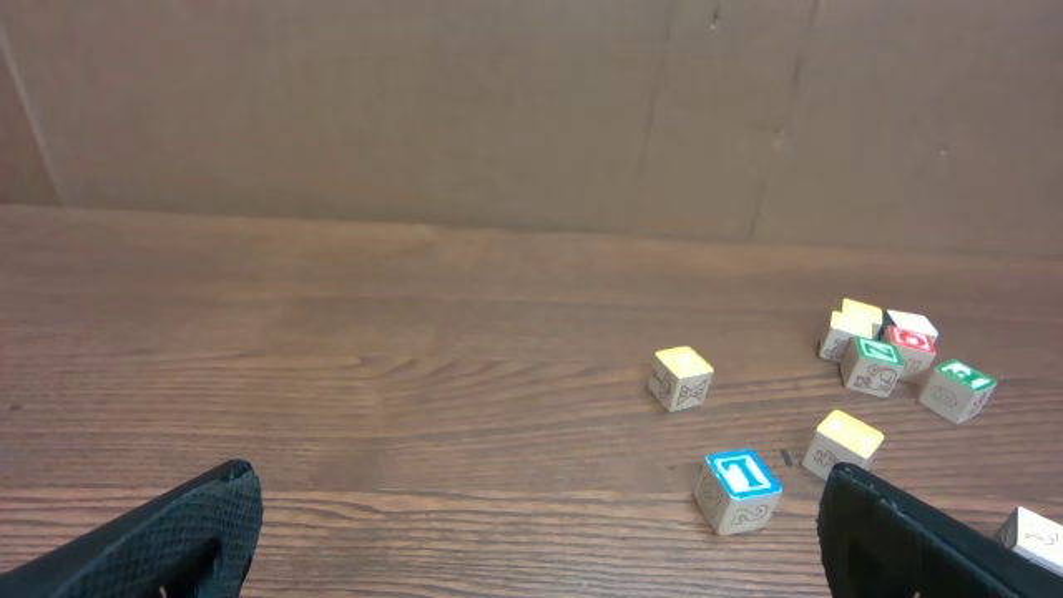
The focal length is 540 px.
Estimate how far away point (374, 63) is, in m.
0.540
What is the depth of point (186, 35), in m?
0.520
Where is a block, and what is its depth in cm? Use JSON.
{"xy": [736, 484], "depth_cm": 28.0}
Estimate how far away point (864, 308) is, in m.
0.461
